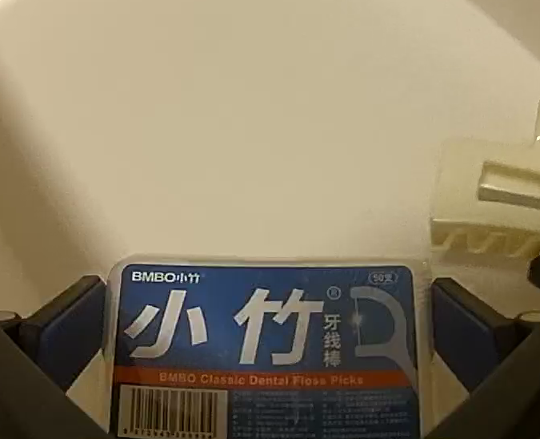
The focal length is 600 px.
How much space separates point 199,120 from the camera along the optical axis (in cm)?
26.0

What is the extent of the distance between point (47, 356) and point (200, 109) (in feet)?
0.548

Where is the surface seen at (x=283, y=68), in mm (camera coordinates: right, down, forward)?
(6, -68, 266)

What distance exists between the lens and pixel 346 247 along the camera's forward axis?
23.8 centimetres

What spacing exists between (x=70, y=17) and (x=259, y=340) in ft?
0.710

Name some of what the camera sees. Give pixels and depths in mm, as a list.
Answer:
- floss pick pack (272, 352): 143 mm

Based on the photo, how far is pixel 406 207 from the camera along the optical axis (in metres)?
0.242

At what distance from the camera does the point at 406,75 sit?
0.261m

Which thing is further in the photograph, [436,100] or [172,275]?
[436,100]

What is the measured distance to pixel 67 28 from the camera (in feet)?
0.921

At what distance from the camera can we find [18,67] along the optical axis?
275 mm

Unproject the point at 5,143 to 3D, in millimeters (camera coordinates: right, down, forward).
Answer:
(-125, -33, 262)

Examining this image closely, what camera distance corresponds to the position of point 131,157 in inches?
10.11

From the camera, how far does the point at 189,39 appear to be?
0.900ft

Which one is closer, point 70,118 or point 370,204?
point 370,204

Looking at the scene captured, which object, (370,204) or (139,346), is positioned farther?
(370,204)

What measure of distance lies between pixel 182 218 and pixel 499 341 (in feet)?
0.530
